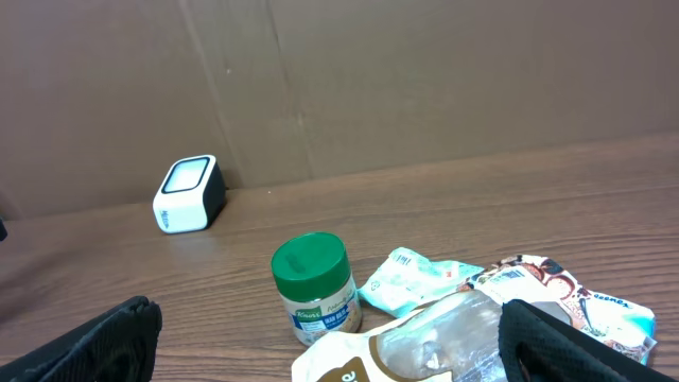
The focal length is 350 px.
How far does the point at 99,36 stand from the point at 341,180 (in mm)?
493

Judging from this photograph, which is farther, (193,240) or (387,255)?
(193,240)

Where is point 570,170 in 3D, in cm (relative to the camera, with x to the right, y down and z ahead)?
(33.5, -2.8, 48.8)

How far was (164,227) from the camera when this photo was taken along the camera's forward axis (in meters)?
0.566

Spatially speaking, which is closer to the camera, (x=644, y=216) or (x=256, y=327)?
(x=256, y=327)

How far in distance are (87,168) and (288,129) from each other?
46.7 cm

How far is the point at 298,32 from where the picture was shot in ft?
1.787

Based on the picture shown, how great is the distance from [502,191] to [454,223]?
101 mm

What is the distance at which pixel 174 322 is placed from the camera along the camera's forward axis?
0.377 m

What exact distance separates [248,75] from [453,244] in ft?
1.410

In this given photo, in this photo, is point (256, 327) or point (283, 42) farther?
point (283, 42)

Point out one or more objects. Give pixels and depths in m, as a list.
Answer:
- brown cardboard wall (371,74): 0.559 m
- teal packet (414,280): 0.327 m
- green-lidded jar (310,287): 0.270 m
- white scanner (189,193): 0.549 m
- patterned packet (562,292): 0.237 m

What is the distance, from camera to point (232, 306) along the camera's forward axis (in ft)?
1.252

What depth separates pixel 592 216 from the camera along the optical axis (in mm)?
388

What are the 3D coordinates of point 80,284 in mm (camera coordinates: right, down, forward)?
(-366, 136, 487)

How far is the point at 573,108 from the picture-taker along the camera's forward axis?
538 mm

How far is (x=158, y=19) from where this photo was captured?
1.856 feet

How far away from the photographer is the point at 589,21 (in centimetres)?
48.4
